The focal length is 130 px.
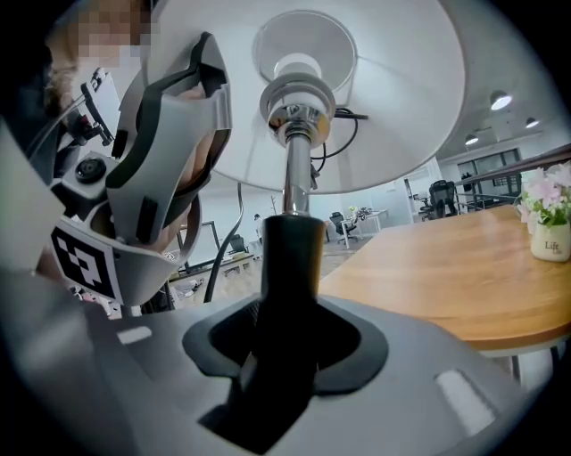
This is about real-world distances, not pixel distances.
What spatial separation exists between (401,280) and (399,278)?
1.3cm

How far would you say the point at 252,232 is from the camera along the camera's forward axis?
4424mm

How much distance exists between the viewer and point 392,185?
109.37 inches

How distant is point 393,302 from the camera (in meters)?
0.217

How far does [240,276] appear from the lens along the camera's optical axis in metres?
3.174

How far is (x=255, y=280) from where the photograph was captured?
275.2 centimetres

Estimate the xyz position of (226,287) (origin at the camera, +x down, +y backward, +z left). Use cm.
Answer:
(130.0, -261.3, 129.4)

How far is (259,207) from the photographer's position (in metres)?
4.358

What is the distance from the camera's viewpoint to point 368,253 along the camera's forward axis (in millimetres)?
538

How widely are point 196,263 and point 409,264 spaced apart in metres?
1.572

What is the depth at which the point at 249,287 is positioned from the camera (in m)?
2.429

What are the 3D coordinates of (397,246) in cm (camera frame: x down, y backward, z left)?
(8.7, -50.0, -49.4)

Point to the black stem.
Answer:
(290, 259)

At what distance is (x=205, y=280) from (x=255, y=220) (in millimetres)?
2364

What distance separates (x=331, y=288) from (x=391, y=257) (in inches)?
10.55
